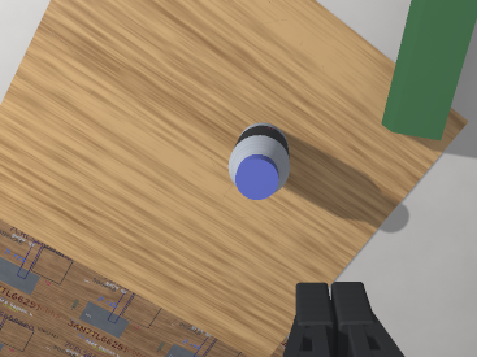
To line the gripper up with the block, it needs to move 9.9cm right.
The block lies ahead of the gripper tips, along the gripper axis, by 23.4cm.
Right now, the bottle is 17.8cm from the gripper tips.
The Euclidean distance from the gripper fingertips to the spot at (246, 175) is 18.0cm.
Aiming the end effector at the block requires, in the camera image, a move up.
